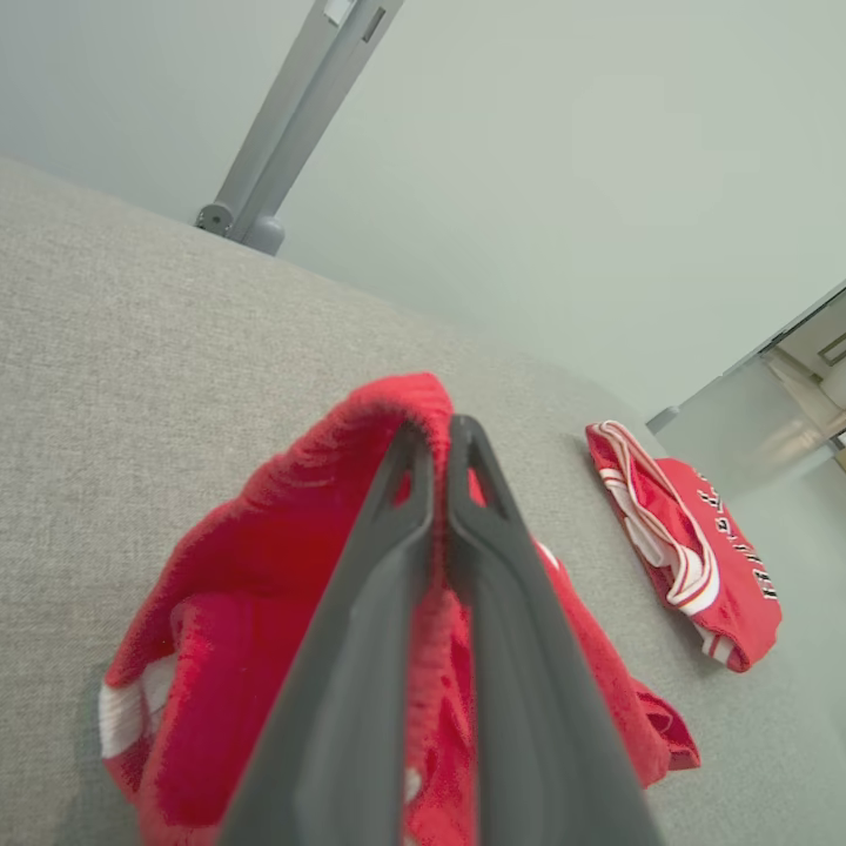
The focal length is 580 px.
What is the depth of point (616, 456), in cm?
43.9
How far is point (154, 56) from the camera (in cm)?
46.9
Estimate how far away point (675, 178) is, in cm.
68.5
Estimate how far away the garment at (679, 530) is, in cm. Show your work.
Physical span ≈ 18.6 cm
Opposite edges: (607, 421), (762, 656)
Span in the image = √((762 − 607)² + (656 − 421)²) = 282 px
Distance from the camera = focal length × physical span ÷ span in the image = 580 × 18.6 ÷ 282 = 38.3 cm
